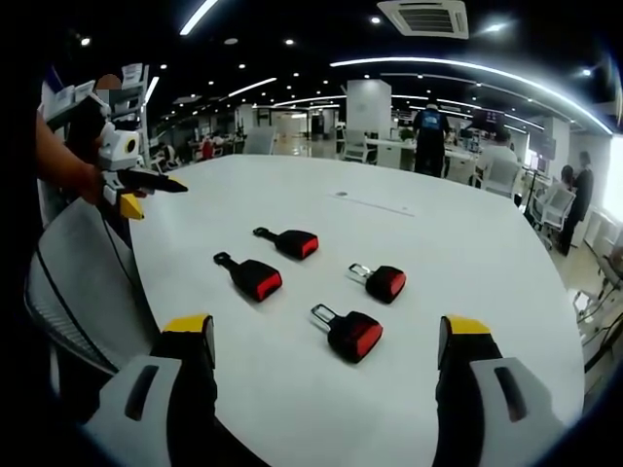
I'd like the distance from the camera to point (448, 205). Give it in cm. 64.6
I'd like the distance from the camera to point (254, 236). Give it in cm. 45.5
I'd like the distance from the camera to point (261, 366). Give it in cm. 18.8
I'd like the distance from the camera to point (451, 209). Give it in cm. 61.2
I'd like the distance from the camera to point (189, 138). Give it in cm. 530.7
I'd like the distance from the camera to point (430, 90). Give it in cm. 438.6
